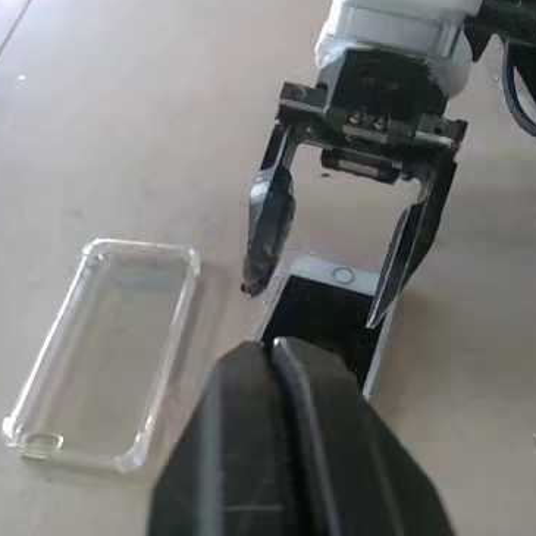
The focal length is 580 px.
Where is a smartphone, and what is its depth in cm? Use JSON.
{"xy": [322, 306], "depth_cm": 27.9}
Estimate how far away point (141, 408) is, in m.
0.257
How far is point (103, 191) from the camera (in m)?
0.356
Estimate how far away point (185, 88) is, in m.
0.424
